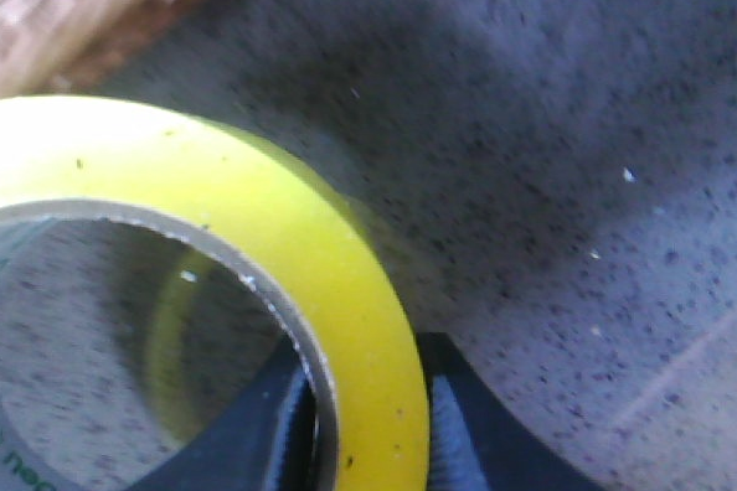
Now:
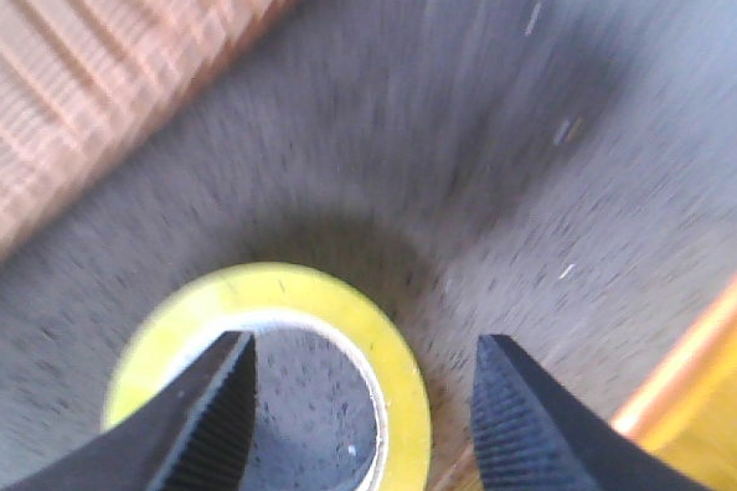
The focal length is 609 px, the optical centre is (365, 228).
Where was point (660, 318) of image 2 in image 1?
out of view
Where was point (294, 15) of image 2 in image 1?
out of view
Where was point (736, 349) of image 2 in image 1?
out of view
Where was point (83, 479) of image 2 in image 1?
on the gripper
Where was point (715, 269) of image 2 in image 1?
out of view
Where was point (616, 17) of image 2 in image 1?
out of view
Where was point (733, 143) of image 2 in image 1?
out of view
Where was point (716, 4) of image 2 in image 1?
out of view
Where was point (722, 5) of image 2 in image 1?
out of view
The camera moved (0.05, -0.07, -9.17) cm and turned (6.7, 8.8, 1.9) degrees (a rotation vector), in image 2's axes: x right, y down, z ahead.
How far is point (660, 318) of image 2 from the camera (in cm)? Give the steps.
In image 1: out of view, so can't triangulate
Depth by eye ≈ 25.7 cm
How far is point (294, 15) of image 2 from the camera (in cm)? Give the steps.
In image 1: out of view, so can't triangulate
Depth by eye ≈ 28.6 cm
